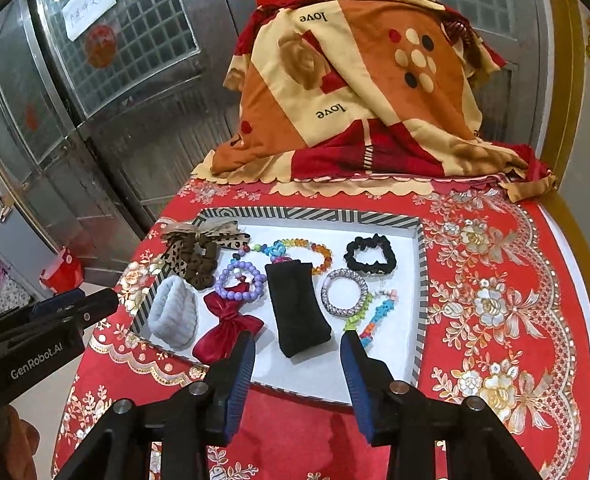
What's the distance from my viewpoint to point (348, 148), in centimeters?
46.1
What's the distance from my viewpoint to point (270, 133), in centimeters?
50.5
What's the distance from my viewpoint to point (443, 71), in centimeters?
39.3
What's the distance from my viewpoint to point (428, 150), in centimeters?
41.3
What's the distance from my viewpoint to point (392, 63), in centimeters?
41.5
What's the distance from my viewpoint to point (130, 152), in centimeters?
87.9
